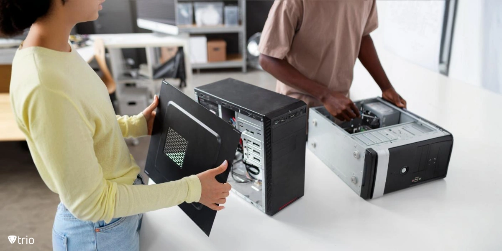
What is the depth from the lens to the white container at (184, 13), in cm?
429.3
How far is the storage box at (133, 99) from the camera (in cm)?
330.7
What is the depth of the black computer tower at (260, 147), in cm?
95.7
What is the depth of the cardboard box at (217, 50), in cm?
449.6
